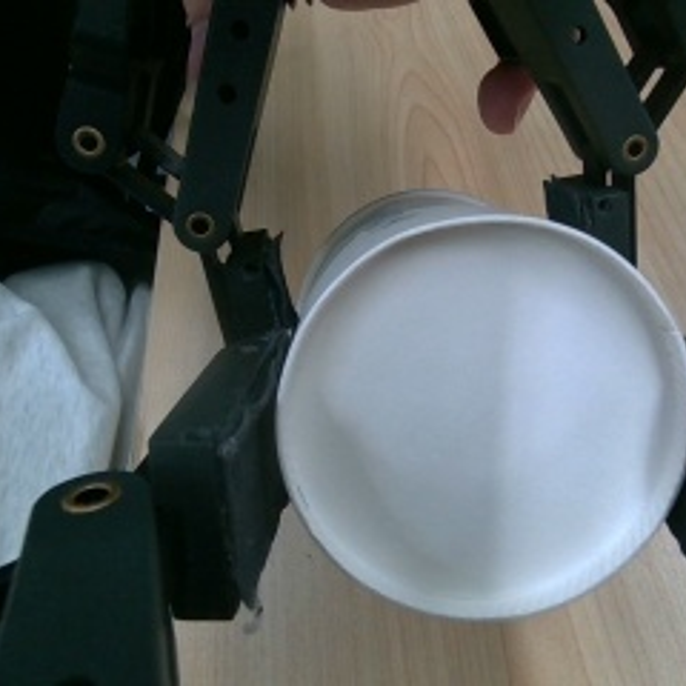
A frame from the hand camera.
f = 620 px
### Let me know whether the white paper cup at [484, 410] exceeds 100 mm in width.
nope

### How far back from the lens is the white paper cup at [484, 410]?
about 8.0 cm

